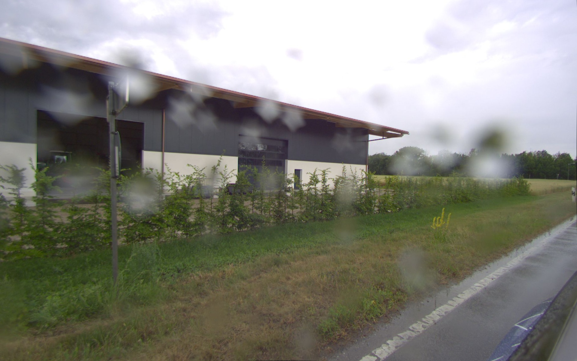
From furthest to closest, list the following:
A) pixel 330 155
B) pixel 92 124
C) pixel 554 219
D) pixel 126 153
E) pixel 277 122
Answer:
pixel 126 153 > pixel 92 124 > pixel 330 155 > pixel 277 122 > pixel 554 219

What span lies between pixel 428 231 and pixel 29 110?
2184cm

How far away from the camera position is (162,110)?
884 inches

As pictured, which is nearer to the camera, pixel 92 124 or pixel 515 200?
pixel 515 200

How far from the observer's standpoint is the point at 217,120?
83.7ft

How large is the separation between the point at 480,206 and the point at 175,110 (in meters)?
21.8

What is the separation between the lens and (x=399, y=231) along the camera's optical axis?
9471 mm

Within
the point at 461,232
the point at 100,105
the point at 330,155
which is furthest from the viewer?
the point at 330,155

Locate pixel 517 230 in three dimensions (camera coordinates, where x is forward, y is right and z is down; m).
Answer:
(7.54, 5.88, 1.31)

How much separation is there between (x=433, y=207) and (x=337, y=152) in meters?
21.5

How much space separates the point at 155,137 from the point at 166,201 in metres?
17.1

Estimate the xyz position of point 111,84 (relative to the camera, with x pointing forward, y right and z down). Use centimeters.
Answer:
(380, -220, -114)

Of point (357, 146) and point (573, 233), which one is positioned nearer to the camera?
point (573, 233)

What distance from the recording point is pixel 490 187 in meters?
22.4

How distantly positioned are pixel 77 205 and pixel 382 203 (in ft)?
36.5

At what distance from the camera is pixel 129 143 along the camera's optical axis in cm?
4098

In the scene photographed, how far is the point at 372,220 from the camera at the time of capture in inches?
431

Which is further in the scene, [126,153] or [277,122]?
[126,153]

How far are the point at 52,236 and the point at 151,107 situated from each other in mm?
18427

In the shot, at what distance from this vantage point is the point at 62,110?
1858 cm

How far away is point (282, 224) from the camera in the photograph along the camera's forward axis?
30.0 ft

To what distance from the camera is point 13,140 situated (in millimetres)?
17152

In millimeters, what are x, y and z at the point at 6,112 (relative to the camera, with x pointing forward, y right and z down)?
(16936, -15768, -3545)
